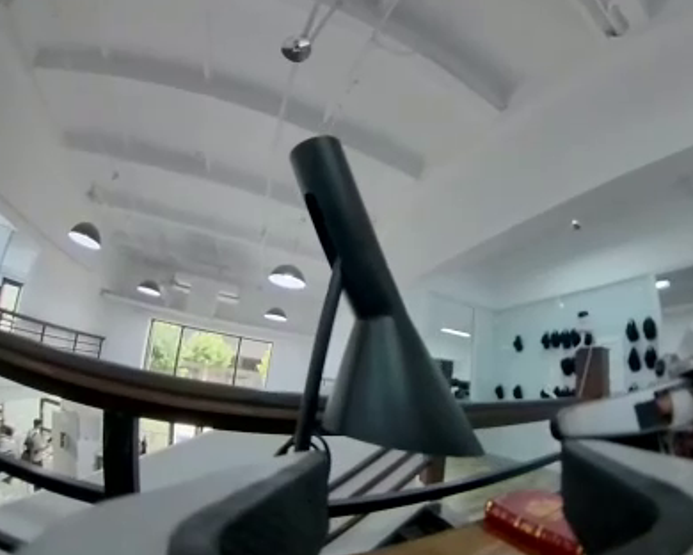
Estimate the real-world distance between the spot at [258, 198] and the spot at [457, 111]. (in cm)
371.4
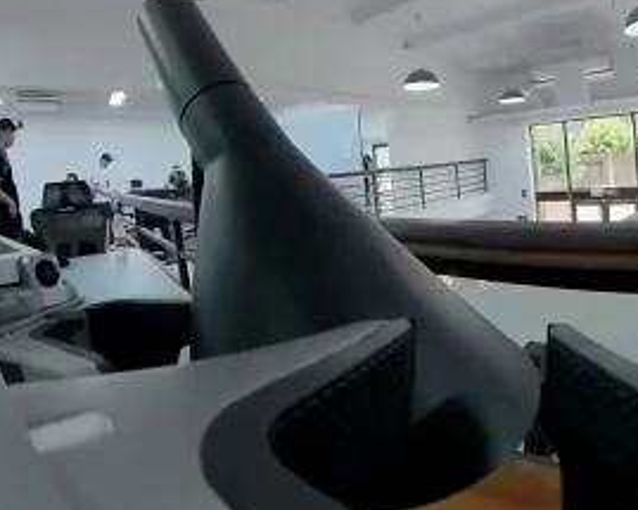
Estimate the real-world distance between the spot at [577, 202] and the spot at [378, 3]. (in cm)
543.6
